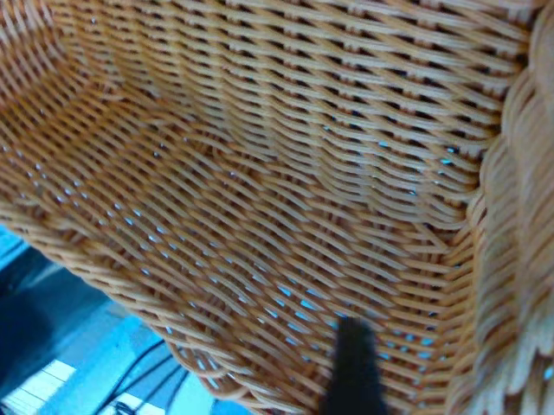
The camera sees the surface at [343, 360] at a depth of 10.5 cm.
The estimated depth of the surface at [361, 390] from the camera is 9.3 cm.
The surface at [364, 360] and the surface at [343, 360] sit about 0.4 cm from each other.
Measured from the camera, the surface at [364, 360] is 10.4 cm away.
